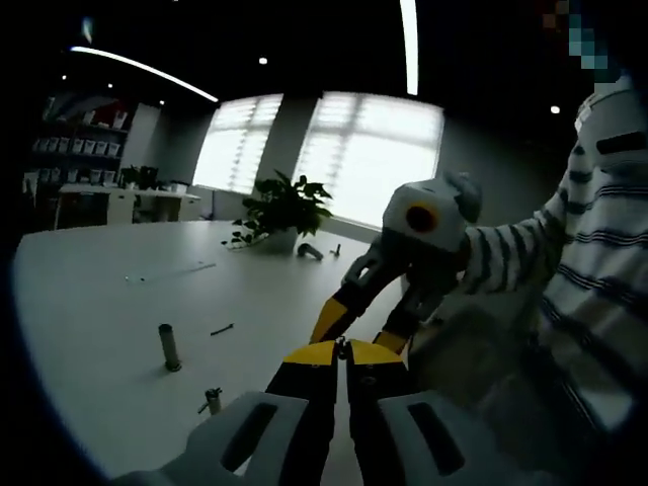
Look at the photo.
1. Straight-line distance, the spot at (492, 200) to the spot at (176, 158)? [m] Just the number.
6.12
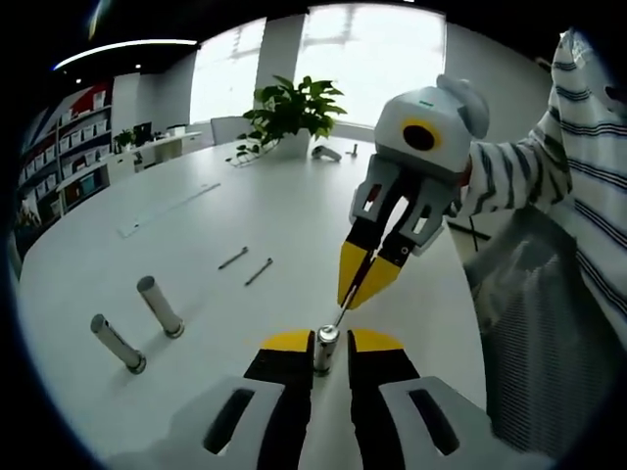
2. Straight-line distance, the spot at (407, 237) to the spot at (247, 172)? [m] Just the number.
0.56
